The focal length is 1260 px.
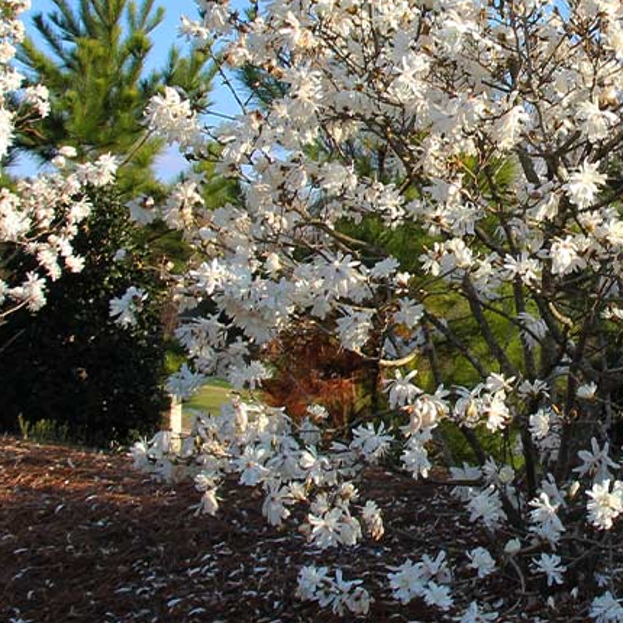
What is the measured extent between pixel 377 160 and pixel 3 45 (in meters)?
4.28

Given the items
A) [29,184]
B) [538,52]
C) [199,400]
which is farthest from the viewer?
[199,400]

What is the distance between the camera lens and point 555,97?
4282 millimetres

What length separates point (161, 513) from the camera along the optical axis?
20.5ft

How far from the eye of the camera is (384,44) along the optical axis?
4449 mm

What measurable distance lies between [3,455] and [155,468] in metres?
4.04

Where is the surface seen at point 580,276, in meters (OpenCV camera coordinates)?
(1.00, -0.13, 4.74)

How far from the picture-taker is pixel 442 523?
19.2 feet

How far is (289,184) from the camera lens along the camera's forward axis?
4.44 m

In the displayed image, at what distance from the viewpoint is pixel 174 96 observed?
14.5ft

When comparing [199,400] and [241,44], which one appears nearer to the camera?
[241,44]

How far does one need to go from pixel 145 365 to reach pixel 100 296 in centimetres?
71

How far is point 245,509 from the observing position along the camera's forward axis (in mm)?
6213

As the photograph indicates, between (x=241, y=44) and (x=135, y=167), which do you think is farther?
(x=135, y=167)

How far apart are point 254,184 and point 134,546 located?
202 cm

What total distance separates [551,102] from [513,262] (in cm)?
61

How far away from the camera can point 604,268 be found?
4.24 metres

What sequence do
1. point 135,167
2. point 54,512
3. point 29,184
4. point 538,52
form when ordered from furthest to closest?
1. point 135,167
2. point 29,184
3. point 54,512
4. point 538,52

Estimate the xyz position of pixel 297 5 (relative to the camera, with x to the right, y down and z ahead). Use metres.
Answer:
(-0.05, -1.13, 4.62)

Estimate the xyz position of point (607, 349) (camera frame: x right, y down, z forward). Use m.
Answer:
(1.15, 0.15, 4.94)

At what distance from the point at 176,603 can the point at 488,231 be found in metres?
1.88

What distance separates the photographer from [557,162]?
4.31 meters
